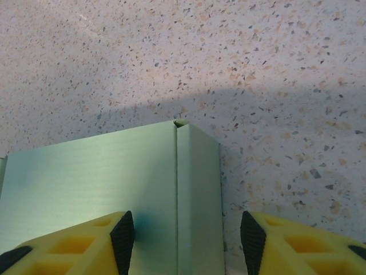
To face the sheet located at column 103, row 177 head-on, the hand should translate 1.6 inches to the left and 0.3 inches up.
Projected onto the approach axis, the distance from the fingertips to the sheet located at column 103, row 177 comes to 0.8 inches.
